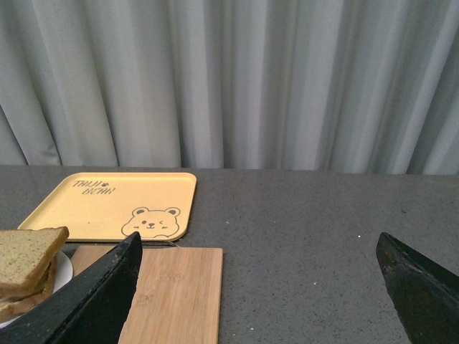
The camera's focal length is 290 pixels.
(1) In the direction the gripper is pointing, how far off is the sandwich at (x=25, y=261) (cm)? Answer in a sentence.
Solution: Only counting the approach direction, the sandwich at (x=25, y=261) is forward of the fingertip plane by 18 centimeters.
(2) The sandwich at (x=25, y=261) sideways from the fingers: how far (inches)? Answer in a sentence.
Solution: Compared with the fingertips, the sandwich at (x=25, y=261) sits off to the side by 11 inches left.
